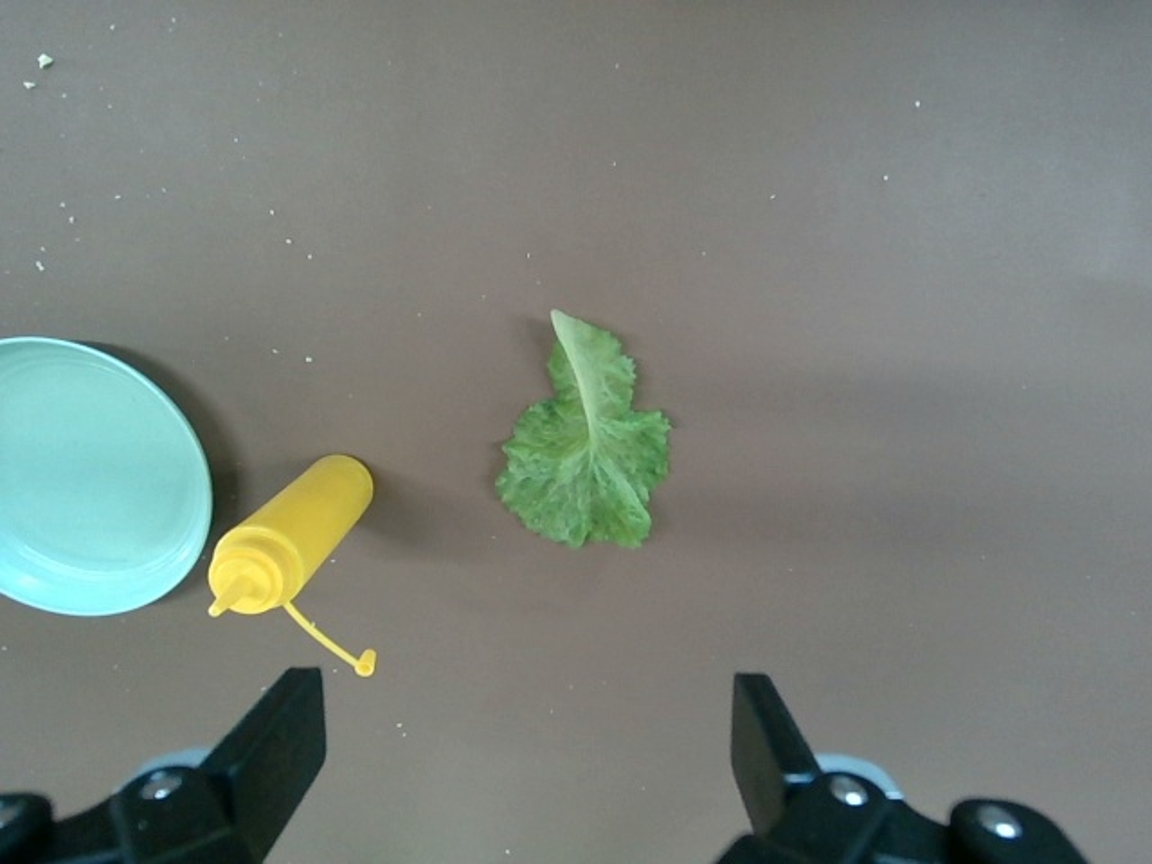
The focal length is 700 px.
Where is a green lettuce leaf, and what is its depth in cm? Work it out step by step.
Position in the image: (585, 454)
Edge pixels: (557, 541), (624, 357)
Apparent span = sqrt((624 - 557)^2 + (541 - 357)^2) = 196 px
Real span: about 13.9 cm
Depth = focal length * real span / apparent span = 700 * 13.9 / 196 = 49.6 cm
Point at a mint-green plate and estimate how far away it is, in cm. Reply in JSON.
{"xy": [105, 485], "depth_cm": 48.6}
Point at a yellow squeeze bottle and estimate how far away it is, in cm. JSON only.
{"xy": [265, 558], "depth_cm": 34.8}
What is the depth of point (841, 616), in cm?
52.6
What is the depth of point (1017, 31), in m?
0.420
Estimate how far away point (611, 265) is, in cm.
45.4
